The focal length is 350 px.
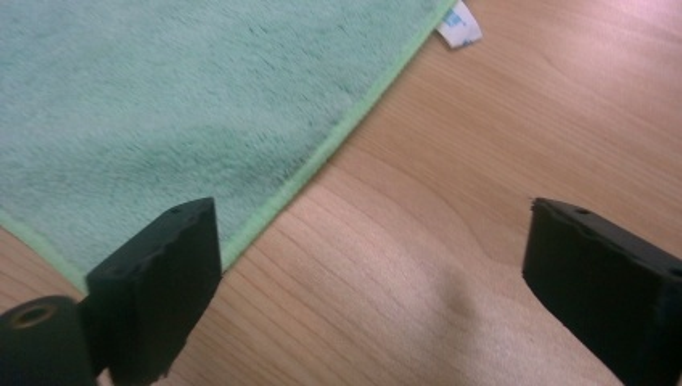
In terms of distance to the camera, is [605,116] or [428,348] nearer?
[428,348]

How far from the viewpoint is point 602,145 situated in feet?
0.499

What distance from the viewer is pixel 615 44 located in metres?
0.178

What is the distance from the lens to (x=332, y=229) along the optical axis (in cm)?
13.6

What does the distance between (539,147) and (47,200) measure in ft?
0.684

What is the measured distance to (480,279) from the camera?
128 mm

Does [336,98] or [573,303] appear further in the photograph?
[336,98]

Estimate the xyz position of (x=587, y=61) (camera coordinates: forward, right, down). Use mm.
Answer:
(172, 124, -66)

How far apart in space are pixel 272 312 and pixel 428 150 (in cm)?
9.1

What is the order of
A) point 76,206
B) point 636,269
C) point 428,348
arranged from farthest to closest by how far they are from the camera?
1. point 76,206
2. point 428,348
3. point 636,269

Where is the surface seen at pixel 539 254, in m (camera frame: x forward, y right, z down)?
(0.087, 0.050, 0.015)

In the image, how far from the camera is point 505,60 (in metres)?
0.173

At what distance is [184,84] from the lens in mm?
167

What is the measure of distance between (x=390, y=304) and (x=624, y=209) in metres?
0.103

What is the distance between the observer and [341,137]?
154mm

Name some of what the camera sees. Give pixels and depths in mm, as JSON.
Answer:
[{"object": "tag", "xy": [462, 24], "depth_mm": 183}]

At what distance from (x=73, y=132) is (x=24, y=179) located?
1.05 inches

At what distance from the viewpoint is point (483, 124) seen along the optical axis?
0.157 meters
